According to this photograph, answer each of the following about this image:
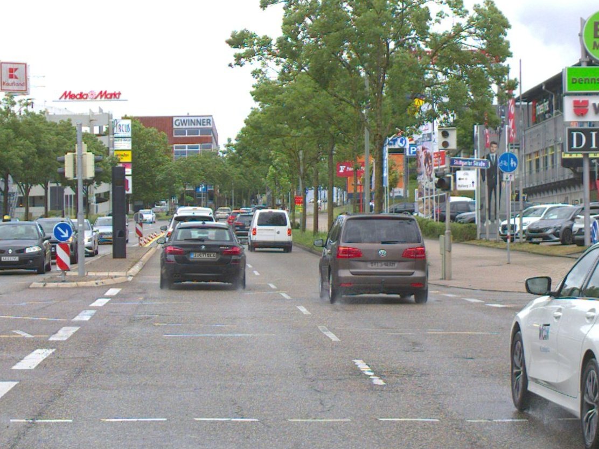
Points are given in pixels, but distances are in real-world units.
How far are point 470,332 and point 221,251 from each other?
15.0 metres

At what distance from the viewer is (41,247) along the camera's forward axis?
1948 inches

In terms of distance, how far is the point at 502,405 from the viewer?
1504 cm

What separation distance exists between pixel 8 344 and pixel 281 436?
29.3 feet

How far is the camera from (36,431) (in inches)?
504

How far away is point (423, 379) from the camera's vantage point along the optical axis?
17.4m

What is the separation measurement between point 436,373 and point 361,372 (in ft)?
2.46

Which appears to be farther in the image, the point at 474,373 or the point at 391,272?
the point at 391,272

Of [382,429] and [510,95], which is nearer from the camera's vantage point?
[382,429]

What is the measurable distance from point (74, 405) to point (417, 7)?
154ft

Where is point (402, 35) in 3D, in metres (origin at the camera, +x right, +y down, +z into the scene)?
(3.10, -5.67, 56.04)

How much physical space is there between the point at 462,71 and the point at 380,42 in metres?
2.80

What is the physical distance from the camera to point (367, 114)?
69.8m

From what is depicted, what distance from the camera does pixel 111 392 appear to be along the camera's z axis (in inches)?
612

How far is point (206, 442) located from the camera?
39.7 ft

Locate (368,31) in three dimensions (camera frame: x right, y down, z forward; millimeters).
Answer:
(2108, -5881, 56767)

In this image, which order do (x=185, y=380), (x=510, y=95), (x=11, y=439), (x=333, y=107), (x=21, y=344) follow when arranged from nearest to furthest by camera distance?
(x=11, y=439)
(x=185, y=380)
(x=21, y=344)
(x=510, y=95)
(x=333, y=107)

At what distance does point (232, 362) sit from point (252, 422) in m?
5.35

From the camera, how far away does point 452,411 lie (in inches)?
573

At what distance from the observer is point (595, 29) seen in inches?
2433

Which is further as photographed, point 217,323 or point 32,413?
point 217,323

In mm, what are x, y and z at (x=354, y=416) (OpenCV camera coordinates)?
(417, 1441, 13936)

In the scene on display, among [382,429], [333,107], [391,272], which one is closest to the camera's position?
[382,429]
